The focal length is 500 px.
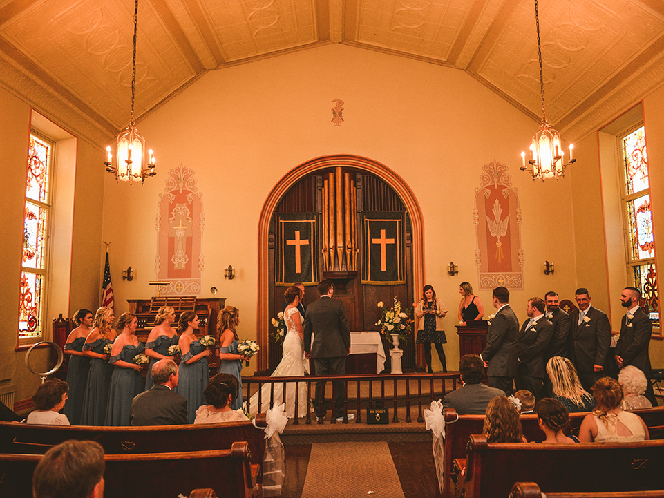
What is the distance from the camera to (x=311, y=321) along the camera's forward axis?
18.8 ft

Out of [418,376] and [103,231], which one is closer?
[418,376]

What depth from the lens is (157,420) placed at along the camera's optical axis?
140 inches

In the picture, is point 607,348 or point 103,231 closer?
point 607,348

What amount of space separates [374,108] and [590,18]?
3852 mm

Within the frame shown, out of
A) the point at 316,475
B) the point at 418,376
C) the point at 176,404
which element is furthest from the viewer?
the point at 418,376

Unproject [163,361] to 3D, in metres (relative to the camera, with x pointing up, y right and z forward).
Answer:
(-0.87, -1.30, 3.93)

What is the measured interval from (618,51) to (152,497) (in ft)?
23.9

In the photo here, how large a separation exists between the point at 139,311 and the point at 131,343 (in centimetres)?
280

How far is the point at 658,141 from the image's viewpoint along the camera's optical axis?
21.3 feet

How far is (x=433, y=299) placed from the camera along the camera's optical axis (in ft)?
25.8

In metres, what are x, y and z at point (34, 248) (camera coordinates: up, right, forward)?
(0.01, -4.39, 7.55)

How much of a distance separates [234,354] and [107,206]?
5.04m

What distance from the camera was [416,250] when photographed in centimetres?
914

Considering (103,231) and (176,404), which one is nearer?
(176,404)

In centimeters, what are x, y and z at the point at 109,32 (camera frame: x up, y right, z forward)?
(293, -301, 692)

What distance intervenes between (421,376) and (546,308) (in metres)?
1.83

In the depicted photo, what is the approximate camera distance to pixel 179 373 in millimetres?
5299

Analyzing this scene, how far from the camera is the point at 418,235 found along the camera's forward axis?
908 centimetres

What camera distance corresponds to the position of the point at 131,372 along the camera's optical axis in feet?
17.2

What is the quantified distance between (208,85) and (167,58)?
1080mm

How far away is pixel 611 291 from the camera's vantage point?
7.74 meters

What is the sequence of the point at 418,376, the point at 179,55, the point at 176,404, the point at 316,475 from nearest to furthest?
the point at 176,404 → the point at 316,475 → the point at 418,376 → the point at 179,55
